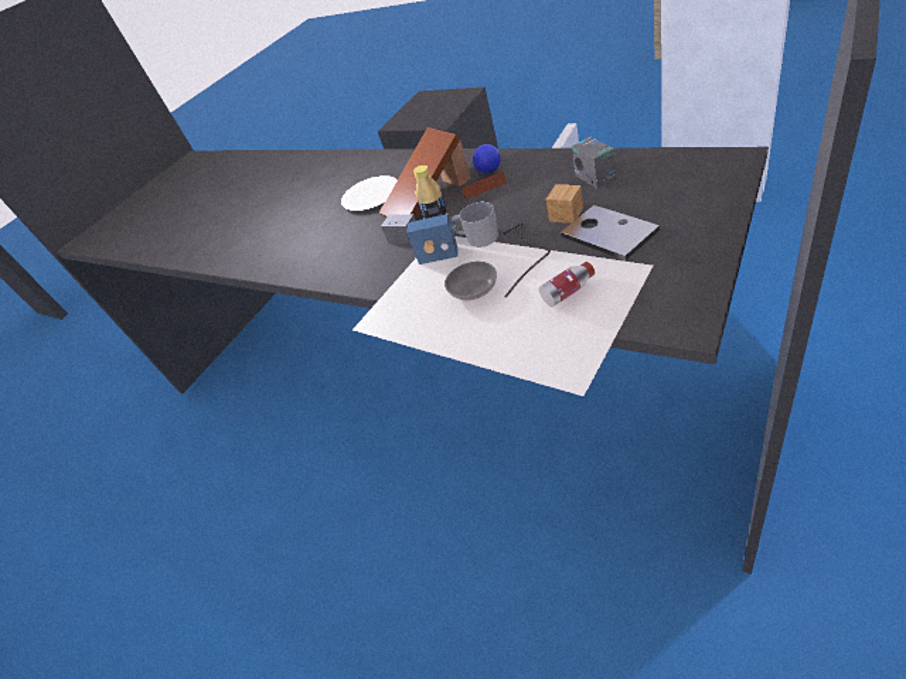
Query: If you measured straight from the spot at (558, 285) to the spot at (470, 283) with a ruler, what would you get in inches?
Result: ~7.9 inches
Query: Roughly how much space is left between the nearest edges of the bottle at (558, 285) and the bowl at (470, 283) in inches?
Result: ~3.6 inches
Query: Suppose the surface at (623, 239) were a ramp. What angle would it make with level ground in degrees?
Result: ~0 degrees
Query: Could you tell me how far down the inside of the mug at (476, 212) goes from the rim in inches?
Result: ~2.6 inches
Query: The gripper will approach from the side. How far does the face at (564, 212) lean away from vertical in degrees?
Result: ~0 degrees
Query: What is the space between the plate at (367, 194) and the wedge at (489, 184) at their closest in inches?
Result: ~7.0 inches
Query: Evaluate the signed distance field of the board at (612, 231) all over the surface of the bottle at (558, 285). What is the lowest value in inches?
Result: ~2.8 inches
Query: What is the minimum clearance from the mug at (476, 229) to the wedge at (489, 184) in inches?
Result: ~5.7 inches
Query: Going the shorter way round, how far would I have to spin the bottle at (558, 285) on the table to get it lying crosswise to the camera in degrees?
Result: ~32 degrees
